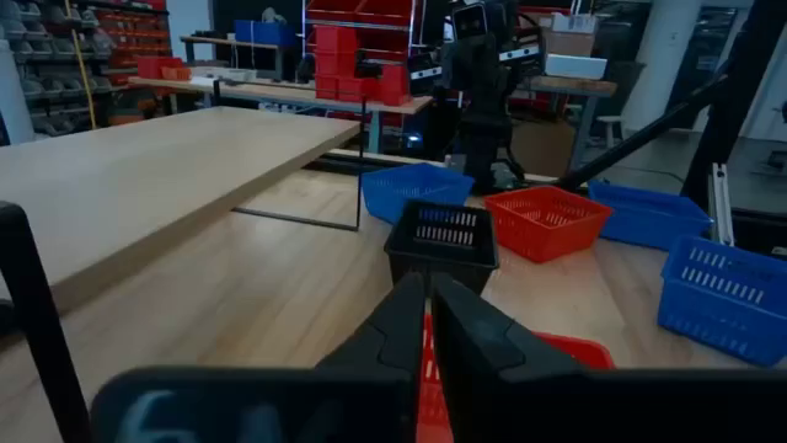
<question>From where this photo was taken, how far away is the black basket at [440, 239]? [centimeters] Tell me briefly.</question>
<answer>Approximately 52.4 centimetres.</answer>
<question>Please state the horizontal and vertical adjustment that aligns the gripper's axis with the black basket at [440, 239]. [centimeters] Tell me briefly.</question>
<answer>The gripper should go 4.7 centimetres right and 14.1 centimetres down.</answer>
